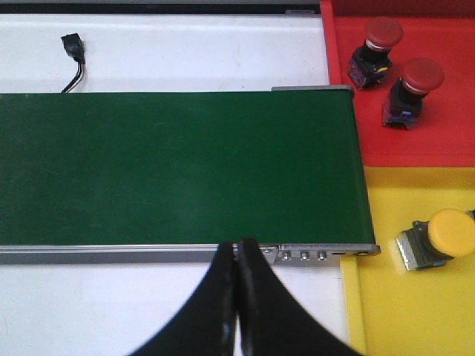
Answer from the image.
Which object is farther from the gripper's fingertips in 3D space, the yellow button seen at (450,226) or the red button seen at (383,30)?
red button
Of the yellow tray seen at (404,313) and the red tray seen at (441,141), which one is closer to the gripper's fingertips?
yellow tray
